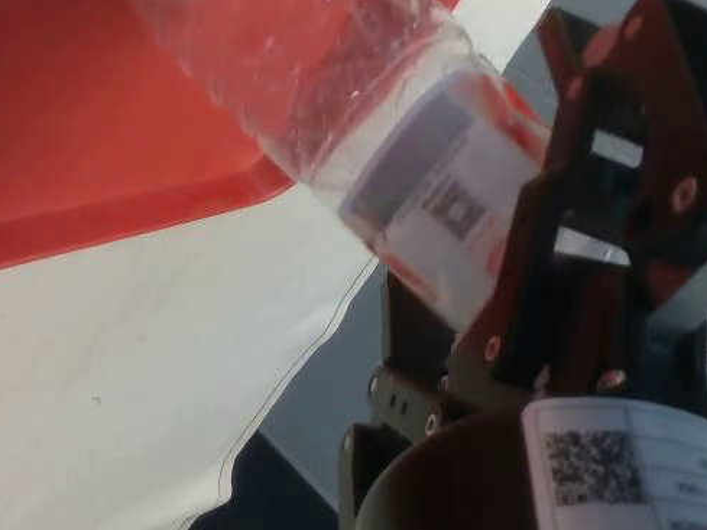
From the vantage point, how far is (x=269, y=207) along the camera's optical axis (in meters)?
0.481

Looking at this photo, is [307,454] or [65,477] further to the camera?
[307,454]

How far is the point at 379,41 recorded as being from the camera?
0.212m

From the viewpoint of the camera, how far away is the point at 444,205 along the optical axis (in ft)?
0.666

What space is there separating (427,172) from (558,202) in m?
0.049

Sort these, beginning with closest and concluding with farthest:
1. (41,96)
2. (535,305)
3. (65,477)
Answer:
1. (535,305)
2. (41,96)
3. (65,477)

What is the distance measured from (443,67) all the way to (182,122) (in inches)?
6.70

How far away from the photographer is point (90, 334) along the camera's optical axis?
43.0 cm

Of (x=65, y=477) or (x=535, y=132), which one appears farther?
(x=65, y=477)

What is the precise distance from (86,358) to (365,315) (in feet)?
3.259

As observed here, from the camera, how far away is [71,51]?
0.281 metres

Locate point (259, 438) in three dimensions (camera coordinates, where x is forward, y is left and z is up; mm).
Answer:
(1564, 167, -309)

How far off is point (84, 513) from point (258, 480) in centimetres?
89.0

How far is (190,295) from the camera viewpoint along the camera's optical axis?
48.5cm

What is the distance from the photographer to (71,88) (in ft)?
0.963

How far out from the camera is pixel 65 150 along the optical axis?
1.026ft

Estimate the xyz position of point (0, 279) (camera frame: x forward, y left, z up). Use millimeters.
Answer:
(344, 135, -6)

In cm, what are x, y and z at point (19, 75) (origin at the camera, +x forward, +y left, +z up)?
(27.2, 10.1, 5.7)

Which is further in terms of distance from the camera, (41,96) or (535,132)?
(41,96)

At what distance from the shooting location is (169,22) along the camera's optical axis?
0.811 ft

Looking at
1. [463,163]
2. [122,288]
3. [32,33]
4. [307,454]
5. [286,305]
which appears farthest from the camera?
[307,454]

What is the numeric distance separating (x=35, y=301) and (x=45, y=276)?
0.015 meters

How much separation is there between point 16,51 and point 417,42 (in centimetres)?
12.6
